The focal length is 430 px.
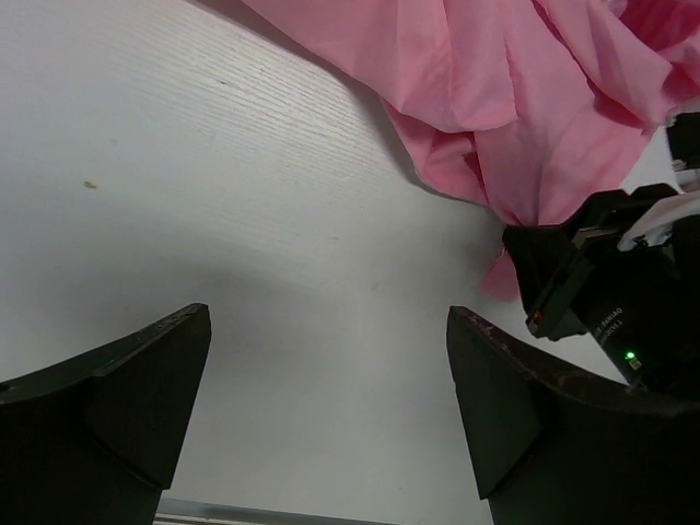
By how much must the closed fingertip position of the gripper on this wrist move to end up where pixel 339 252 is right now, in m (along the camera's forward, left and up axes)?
(0.156, -0.003, 0.026)

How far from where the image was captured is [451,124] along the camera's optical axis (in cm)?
26.6

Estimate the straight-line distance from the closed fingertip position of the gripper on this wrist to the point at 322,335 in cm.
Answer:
17.0

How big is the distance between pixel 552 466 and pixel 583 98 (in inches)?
12.24

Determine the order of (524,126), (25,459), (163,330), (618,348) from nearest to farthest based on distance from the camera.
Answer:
(25,459) < (163,330) < (618,348) < (524,126)

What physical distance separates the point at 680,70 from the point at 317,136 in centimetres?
25.9

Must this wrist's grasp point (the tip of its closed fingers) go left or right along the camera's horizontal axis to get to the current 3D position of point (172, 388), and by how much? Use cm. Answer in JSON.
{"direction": "left", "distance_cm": 4.2}

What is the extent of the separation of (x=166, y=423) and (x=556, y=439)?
0.311 ft

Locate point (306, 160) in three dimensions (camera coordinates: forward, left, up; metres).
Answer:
(0.285, 0.024, 0.070)

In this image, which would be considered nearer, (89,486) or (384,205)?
(89,486)

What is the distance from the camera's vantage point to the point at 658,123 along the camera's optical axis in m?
0.327

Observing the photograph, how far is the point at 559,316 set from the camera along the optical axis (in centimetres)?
25.8

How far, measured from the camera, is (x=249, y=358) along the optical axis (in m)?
0.303

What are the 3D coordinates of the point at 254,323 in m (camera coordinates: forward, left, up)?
(0.299, 0.062, -0.040)

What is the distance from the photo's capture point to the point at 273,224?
28.8cm

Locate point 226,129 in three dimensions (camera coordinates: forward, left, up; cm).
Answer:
(26.7, 7.3, 8.4)

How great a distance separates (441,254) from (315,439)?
173 millimetres

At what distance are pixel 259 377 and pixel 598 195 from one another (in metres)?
0.244

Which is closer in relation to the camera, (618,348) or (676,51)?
(618,348)

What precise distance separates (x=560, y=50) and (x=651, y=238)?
0.493ft

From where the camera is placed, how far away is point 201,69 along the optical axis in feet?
0.840

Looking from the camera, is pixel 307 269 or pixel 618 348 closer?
pixel 618 348

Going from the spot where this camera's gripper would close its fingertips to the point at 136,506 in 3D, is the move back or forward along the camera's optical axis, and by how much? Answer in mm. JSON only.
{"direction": "back", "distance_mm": 51}

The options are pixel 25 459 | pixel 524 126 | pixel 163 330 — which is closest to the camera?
pixel 25 459

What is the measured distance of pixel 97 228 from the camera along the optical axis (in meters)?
0.258

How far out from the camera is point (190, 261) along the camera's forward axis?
278mm

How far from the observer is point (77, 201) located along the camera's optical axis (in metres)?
0.252
